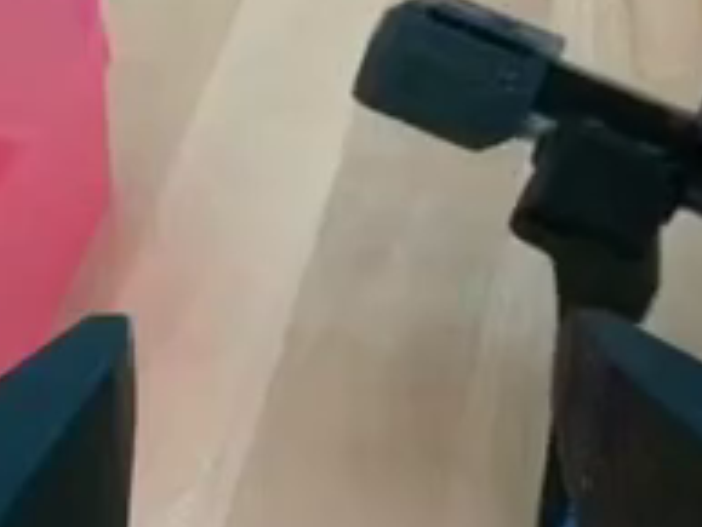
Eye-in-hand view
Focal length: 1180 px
How far is the surface at <310, 27> located from the surface at <594, 361>? Answer in inches.
11.1
distance from camera to the surface at <638, 78>? Answer in inches.
13.8
How do the surface at <310, 27> and the surface at <685, 408> compare, which is closer to the camera?
surface at <685, 408>
Along the viewing direction, how far away is the surface at <194, 5>? Answer in inches.
14.7
In three-dimensional space, how far apart are the surface at <572, 354> and the surface at <685, 408>? Answer in inches.
0.7
